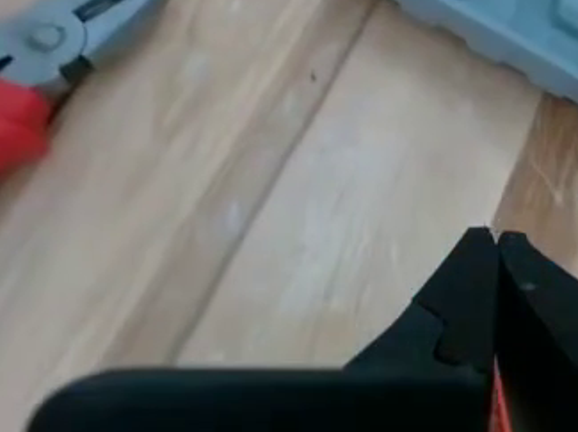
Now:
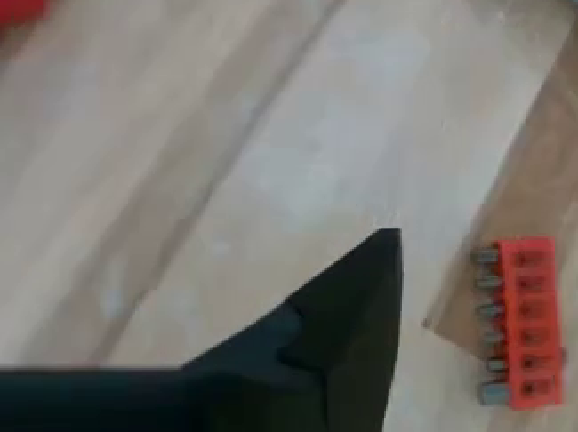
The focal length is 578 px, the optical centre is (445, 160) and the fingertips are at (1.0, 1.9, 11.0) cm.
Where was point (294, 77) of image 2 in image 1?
[279, 184]
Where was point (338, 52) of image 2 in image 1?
[318, 155]
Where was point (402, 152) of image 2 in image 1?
[386, 244]
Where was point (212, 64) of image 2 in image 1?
[200, 181]
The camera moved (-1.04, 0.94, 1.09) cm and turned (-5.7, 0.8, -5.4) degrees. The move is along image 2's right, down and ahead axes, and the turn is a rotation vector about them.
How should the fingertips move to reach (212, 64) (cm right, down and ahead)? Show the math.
Match in image 1: (200, 181)
Lens distortion: small
Without the rotation = (200, 181) rotated by (5.7, -0.8, 5.4) degrees = (191, 100)
Disparity in y = 100 - 64 = 36 px
Pixels from centre = 100 - 160 = -60 px
Depth = (focal length * move down - pixels from centre * move ahead) / disparity = (578 * 0.94 - (-60) * 1.09) / 36 = (543.32 - (-65.4)) / 36 = 608.72 / 36 = 16.9 cm
Right of the camera = (x - centre x) * depth / focal length = (212 - 445) * 16.9 / 578 = -6.8 cm
Down from the camera = (y - centre y) * depth / focal length = (64 - 160) * 16.9 / 578 = -2.8 cm
Offset = (right, down, depth) - fingertips = (-6.8, -2.8, 16.9) - (1.0, 1.9, 11.0) = (-7.8, -4.7, 5.9) cm
Is that point where the fingertips would close? no
